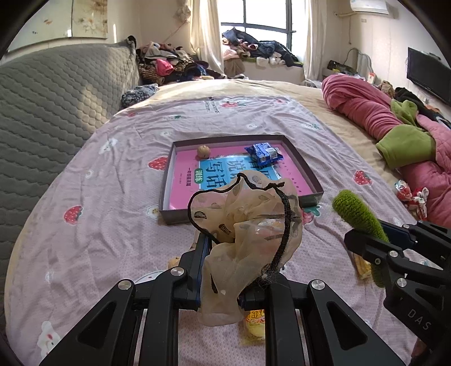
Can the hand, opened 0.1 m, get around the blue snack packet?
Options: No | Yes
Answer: Yes
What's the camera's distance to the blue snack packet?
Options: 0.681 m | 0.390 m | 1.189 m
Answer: 0.390 m
